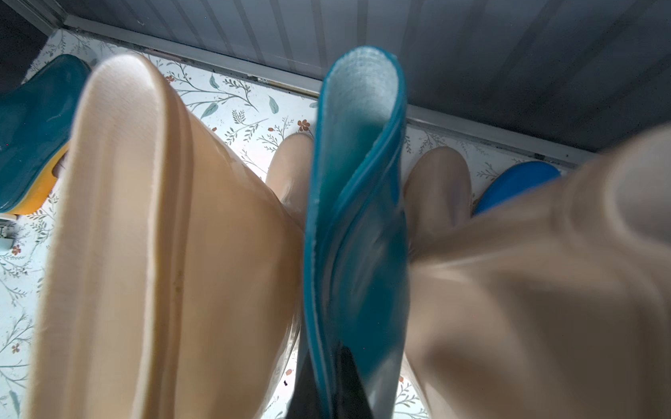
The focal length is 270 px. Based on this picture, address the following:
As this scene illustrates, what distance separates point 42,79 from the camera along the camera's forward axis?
37.7cm

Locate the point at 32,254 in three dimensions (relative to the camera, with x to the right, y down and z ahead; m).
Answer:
(-0.434, 0.060, 0.379)

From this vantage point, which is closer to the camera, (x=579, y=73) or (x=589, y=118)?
(x=579, y=73)

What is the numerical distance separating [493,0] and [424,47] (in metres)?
0.079

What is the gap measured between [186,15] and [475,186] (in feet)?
1.563

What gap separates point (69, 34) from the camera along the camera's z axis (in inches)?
18.24

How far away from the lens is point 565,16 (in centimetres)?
23.7

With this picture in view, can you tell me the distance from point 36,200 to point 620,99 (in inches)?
29.62

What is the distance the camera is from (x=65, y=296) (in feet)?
0.288

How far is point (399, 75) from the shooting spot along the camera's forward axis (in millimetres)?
87

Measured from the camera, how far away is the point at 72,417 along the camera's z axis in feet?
0.269

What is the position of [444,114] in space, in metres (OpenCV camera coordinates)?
(0.157, -0.128, 0.388)

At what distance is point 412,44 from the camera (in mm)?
314

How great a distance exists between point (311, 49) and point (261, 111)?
0.108 m

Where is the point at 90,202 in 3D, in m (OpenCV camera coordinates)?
(-0.089, -0.002, 0.096)

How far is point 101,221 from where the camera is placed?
9.7 cm

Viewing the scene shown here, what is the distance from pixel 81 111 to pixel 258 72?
372 mm

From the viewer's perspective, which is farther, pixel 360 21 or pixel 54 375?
pixel 360 21

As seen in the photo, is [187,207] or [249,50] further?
[249,50]

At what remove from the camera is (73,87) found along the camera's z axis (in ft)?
1.282

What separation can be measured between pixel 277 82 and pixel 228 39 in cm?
9.5

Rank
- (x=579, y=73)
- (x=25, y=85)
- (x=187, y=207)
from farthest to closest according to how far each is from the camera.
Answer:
(x=25, y=85) > (x=579, y=73) > (x=187, y=207)

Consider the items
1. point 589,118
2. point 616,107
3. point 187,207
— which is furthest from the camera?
point 589,118
